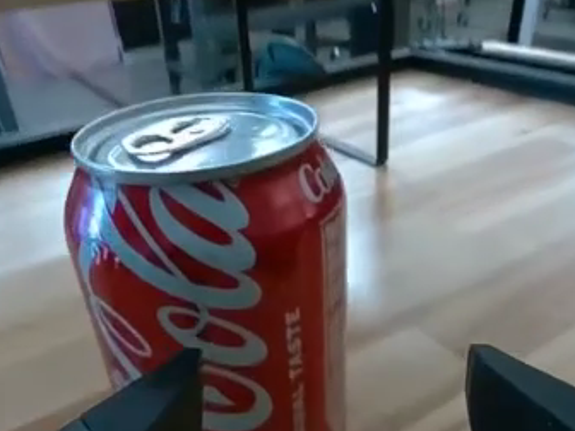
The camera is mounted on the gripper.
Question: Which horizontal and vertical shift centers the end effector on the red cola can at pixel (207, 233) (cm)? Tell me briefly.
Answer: Adjust 2.4 centimeters to the left and 2.7 centimeters up.

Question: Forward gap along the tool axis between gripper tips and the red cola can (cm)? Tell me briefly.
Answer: Still 0.6 centimeters.

